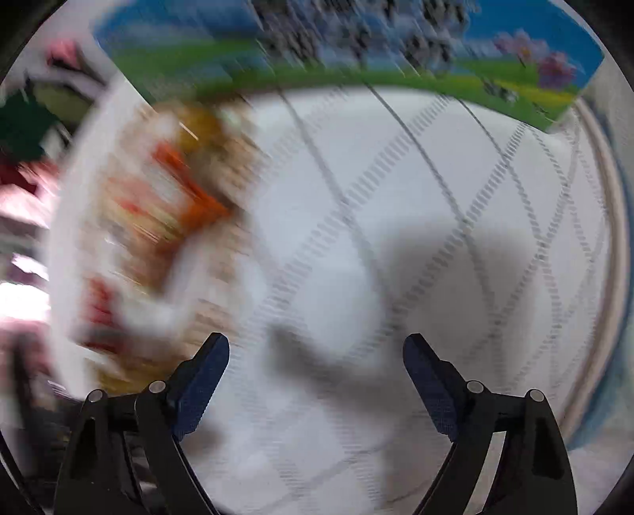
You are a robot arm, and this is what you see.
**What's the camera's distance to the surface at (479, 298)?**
The distance from the camera to the surface at (479, 298) comes out to 11.5 cm.

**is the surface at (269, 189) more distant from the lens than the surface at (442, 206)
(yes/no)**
yes

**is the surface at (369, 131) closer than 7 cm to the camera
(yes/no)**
no

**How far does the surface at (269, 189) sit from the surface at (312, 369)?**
Taking depth into account, the surface at (312, 369) and the surface at (269, 189) are 11.0 cm apart.

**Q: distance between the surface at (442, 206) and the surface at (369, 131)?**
As the crow flies, the surface at (442, 206) to the surface at (369, 131) is 6.3 cm.

